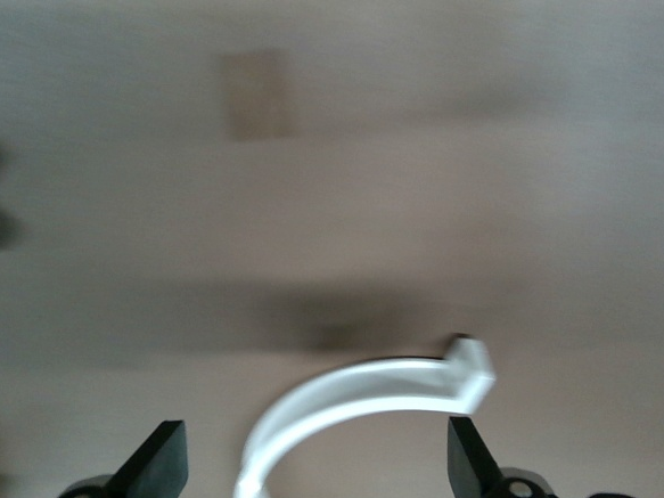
- Camera-to-point (x=644, y=487) range in mm? Reply in plain English.
- Relative to the camera, point (x=644, y=487) sits at a depth of 250 mm.
- How far would I have to move to get from point (x=436, y=464) to point (x=56, y=218) in a straight line in mm? Reply in plain English.
- The actual distance between point (x=436, y=464) and point (x=56, y=218) is close to 221 mm.
- What is the distance between the camera and point (x=646, y=104) in mm? Reply in plain English.
- The picture puts point (x=646, y=104) at a depth of 158 mm.
- Depth estimate for point (x=436, y=464), please. [mm] Reply in plain English.
- The camera sees point (x=436, y=464) at a depth of 238 mm.
- depth from camera for point (x=56, y=218)
[mm] Reply in plain English.
- The depth of point (x=56, y=218) is 176 mm.
- Work out whether point (x=154, y=127) or point (x=598, y=291) is the more distant one. Reply in plain English.
- Of the two, point (x=154, y=127) and point (x=598, y=291), the farther is point (x=598, y=291).
